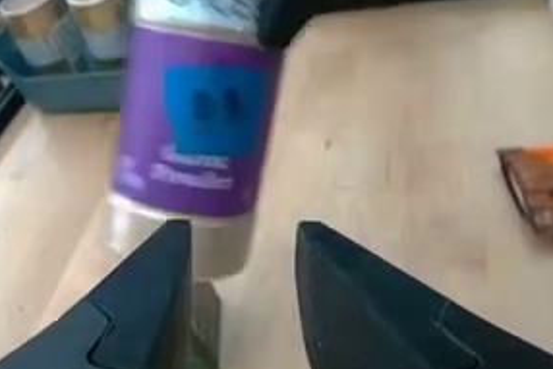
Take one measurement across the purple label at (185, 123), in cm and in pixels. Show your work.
Physical size ~ 4.1 cm
Edge pixels: (121, 114), (265, 136)
Size in the image = sqrt((265 - 121)**2 + (136 - 114)**2) = 146 px
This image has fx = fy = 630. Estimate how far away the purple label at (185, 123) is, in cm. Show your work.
Distance from the camera = focal length * physical size / size in the image = 630 * 4.1 / 146 = 17.7 cm
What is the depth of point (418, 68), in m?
0.505
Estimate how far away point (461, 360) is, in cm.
6.0
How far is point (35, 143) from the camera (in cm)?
59.9
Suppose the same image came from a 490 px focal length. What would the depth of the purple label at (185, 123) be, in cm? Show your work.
Distance from the camera = focal length * physical size / size in the image = 490 * 4.1 / 146 = 13.8 cm
